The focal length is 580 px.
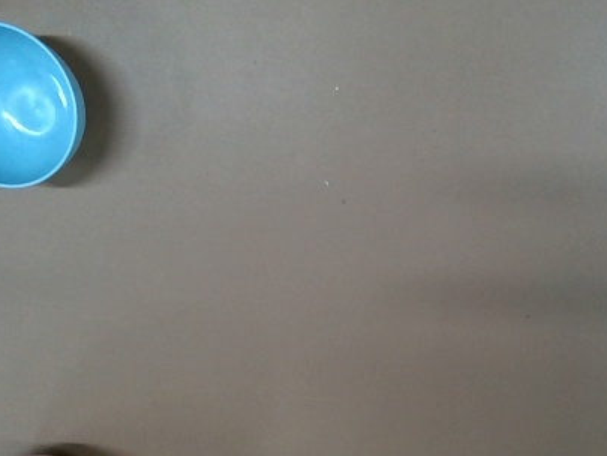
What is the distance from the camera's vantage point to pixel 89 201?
1.939 ft

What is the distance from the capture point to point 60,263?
23.87 inches

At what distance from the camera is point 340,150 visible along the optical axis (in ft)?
1.811

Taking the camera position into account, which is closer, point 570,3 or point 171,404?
point 570,3

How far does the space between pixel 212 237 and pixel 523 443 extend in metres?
0.389

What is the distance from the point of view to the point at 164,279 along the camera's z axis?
0.596 m

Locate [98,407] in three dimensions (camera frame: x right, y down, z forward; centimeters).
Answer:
(-22.1, 19.4, 63.1)

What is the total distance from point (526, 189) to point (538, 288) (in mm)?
99

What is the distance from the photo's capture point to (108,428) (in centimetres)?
63.5

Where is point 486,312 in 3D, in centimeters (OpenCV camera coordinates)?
(18.2, 8.4, 56.2)

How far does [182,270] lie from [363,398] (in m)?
0.227

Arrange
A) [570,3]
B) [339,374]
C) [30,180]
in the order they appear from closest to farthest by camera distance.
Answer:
1. [570,3]
2. [30,180]
3. [339,374]

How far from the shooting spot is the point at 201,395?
614 millimetres

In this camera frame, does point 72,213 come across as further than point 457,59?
Yes

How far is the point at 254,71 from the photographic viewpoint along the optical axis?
54.9 centimetres

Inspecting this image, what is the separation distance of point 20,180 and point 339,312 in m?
0.318

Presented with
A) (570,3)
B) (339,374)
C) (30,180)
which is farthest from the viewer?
(339,374)

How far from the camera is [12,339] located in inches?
24.77

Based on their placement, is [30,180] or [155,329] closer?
[30,180]

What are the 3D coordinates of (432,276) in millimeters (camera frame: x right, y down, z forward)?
(127, 48, 562)

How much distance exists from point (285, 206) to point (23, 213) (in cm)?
26.1

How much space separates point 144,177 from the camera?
1.902 feet

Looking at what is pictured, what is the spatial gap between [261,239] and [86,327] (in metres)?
0.210
